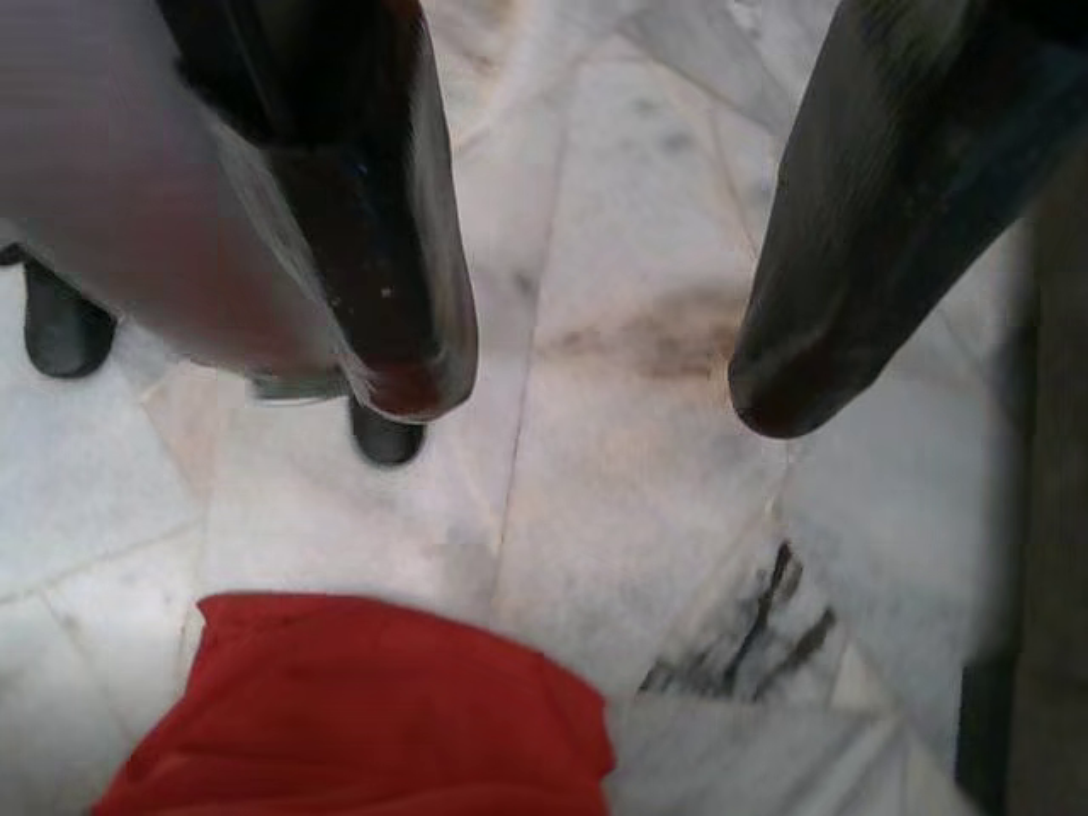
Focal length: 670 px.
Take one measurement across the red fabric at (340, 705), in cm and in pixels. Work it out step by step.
Actual size ~ 34.7 cm
Endpoints: (177, 705), (602, 705)
Size in pixels = 602 - 177 = 425 px
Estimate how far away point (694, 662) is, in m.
0.644
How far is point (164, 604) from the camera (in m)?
0.581
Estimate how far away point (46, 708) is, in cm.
56.5
